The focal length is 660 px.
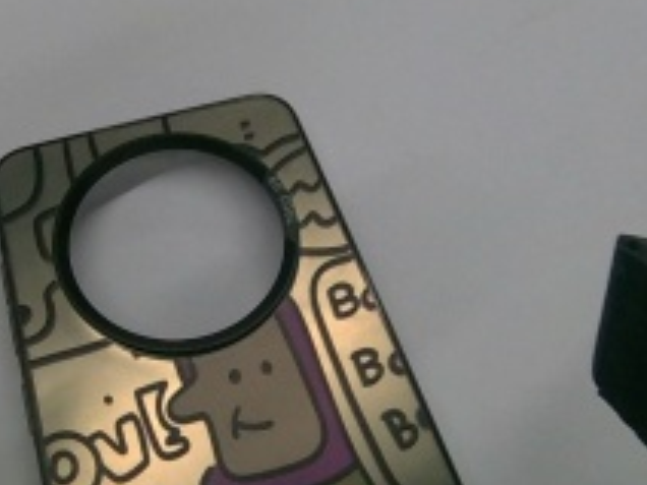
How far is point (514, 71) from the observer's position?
0.20 meters

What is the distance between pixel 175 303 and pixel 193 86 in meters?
0.07

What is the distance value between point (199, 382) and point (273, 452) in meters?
0.02

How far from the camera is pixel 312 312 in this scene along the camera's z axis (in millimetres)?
149

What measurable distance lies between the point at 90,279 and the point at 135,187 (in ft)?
0.09

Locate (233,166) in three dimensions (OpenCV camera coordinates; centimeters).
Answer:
(-2.4, -2.0, 17.3)

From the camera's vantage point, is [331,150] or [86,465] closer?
[86,465]

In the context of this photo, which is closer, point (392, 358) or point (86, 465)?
point (86, 465)

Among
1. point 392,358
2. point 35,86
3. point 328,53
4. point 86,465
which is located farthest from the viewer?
point 328,53

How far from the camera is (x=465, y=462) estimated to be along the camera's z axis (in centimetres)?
15.1

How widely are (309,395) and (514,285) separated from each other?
0.06 meters

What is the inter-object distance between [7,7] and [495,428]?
175mm

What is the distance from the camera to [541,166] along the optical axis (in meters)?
0.19

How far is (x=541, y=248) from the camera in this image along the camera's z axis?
0.587ft

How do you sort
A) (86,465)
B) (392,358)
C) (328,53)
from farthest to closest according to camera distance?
(328,53), (392,358), (86,465)

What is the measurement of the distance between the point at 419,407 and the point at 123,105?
108 millimetres

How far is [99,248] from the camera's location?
6.16 inches

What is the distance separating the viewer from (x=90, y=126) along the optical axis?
6.73 inches

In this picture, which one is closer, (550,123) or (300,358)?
(300,358)

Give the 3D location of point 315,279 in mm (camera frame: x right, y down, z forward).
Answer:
(-2, 8, 152)

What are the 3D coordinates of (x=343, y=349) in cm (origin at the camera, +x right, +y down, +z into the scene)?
(0.3, 2.3, 14.6)

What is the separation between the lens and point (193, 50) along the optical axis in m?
0.19

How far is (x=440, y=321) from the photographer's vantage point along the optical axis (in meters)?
0.17
